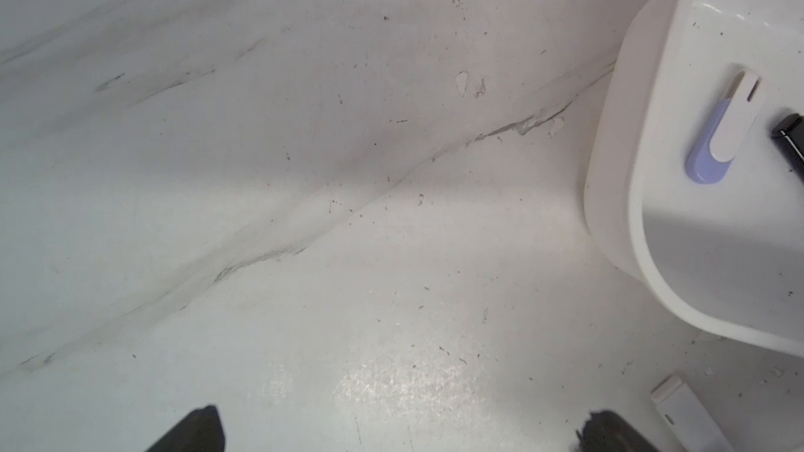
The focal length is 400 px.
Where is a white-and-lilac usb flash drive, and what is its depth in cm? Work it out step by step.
Position in the image: (734, 114)
Opposite edges: (697, 182), (756, 75)
Span in the image = sqrt((756 - 697)^2 + (182 - 75)^2) = 122 px
True span ≈ 6.0 cm
Distance = focal length * true span / span in the image = 400 * 6.0 / 122 = 19.7 cm
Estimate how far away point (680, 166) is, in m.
0.218
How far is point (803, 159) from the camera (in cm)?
21.2
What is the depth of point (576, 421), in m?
0.225
